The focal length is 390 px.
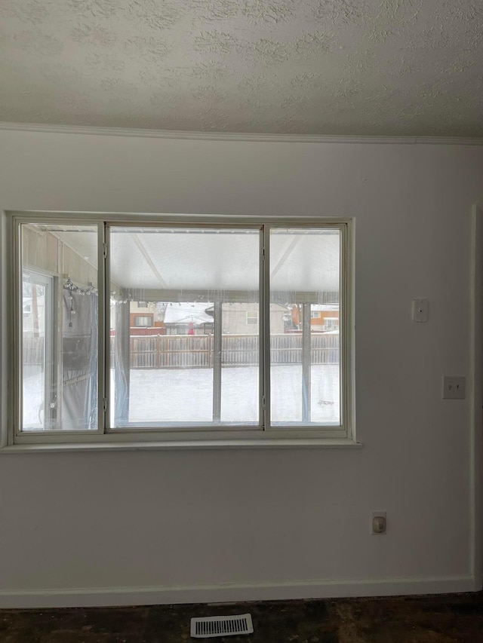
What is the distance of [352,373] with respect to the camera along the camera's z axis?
88.4 inches

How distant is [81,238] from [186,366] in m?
0.96

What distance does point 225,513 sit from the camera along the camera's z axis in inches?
84.7

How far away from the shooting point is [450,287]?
2.22 meters

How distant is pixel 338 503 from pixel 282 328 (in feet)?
3.42

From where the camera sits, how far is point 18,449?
6.81 ft

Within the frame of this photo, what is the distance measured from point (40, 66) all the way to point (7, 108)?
0.46 meters

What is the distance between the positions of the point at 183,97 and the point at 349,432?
1.97 m

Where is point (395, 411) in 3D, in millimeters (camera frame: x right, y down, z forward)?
(885, 515, 2209)

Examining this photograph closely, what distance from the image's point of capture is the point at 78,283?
2.21 metres

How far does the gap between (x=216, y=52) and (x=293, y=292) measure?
124cm

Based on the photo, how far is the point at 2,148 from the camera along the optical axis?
2072 mm

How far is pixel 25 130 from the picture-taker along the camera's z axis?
207cm

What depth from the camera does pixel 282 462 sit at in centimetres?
217

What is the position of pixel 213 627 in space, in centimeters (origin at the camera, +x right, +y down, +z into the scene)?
(-14, 153, 192)

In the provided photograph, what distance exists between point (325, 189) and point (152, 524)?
6.91 feet

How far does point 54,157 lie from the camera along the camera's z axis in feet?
6.88

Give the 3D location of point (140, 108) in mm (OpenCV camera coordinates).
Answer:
(-495, -1050, 1895)
